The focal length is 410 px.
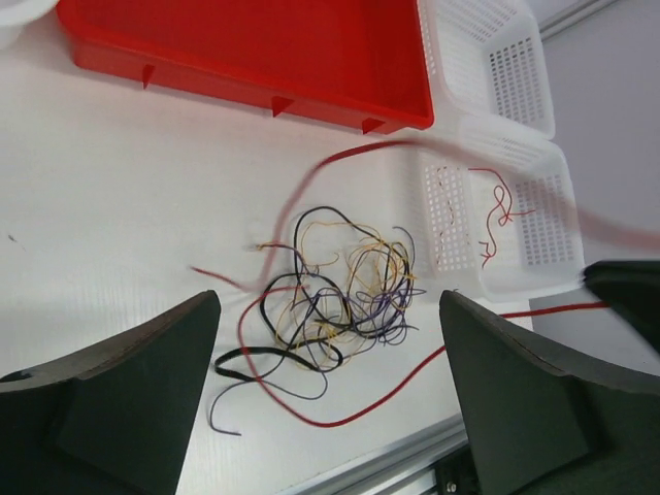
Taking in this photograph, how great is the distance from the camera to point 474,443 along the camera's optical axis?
4.55 inches

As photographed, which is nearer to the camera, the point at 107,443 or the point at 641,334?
the point at 107,443

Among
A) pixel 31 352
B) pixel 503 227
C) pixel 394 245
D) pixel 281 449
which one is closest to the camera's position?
pixel 31 352

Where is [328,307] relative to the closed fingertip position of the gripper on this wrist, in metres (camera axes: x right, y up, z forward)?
(0.013, -0.045, 0.350)

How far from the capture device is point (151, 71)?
37.1 cm

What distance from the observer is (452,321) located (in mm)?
137

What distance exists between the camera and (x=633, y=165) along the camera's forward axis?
2.350ft

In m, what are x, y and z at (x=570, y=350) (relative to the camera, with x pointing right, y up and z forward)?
(0.056, -0.020, 0.088)

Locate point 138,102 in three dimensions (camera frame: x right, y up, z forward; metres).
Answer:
(-0.177, 0.153, 0.402)

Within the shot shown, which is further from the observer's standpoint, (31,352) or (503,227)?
(503,227)

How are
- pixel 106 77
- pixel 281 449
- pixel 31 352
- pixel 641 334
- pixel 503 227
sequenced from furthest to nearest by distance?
pixel 503 227, pixel 281 449, pixel 106 77, pixel 31 352, pixel 641 334

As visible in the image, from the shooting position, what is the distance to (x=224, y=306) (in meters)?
0.425

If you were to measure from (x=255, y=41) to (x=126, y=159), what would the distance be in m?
0.225

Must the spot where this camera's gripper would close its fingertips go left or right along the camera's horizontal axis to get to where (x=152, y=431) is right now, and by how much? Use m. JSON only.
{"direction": "left", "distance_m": 0.039}

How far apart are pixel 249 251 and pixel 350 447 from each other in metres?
0.265

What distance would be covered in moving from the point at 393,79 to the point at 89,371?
2.023 ft

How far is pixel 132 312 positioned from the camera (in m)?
0.374

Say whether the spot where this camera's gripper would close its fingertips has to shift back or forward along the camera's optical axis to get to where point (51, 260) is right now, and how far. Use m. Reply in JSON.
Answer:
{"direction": "forward", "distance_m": 0.193}

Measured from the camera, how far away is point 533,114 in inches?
30.48

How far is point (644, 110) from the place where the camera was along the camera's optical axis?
2.306ft

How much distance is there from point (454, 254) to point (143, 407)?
552 millimetres

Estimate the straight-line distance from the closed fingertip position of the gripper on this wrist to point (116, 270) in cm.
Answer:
28.6

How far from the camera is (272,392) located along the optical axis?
44.2 centimetres

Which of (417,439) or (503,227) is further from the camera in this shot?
(503,227)

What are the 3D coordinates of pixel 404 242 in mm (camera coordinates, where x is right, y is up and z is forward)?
(125, 21, 592)

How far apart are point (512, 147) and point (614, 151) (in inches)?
9.15

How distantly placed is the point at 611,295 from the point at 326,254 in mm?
352
